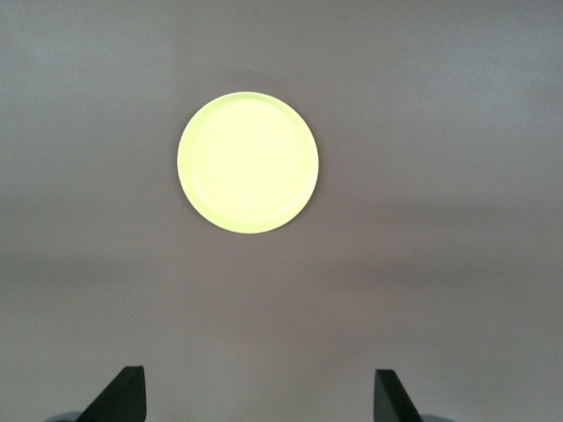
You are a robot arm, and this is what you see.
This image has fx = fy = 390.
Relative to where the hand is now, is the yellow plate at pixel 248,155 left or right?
left

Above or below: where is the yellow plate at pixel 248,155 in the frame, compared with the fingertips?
above

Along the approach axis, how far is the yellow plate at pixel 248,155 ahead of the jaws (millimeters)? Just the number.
378

